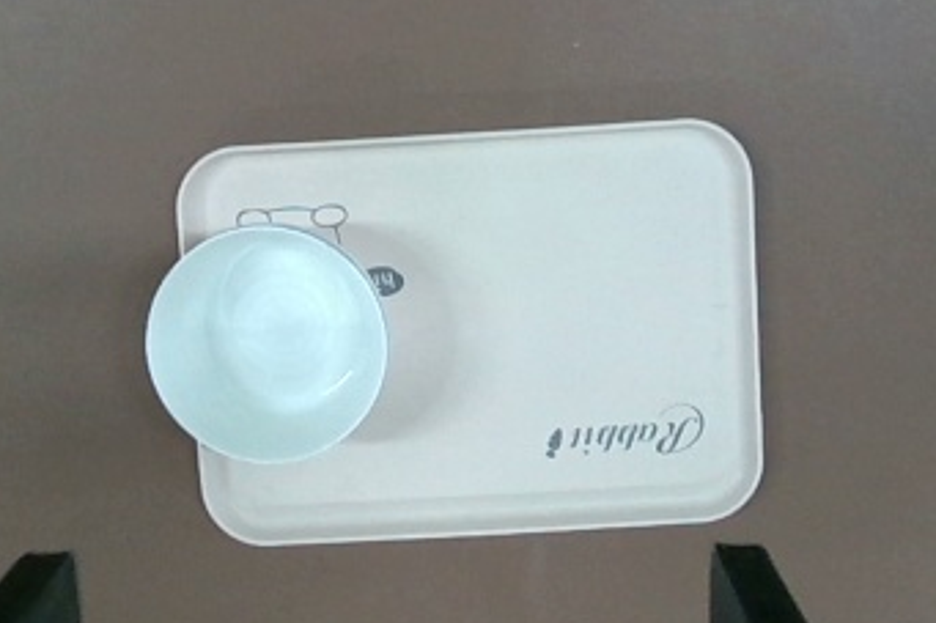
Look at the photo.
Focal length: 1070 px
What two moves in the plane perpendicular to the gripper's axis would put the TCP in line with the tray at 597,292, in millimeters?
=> The gripper should go 80mm right and 42mm down.
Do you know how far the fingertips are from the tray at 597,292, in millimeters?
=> I estimate 419mm.
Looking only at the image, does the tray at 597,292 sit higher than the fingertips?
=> Yes.
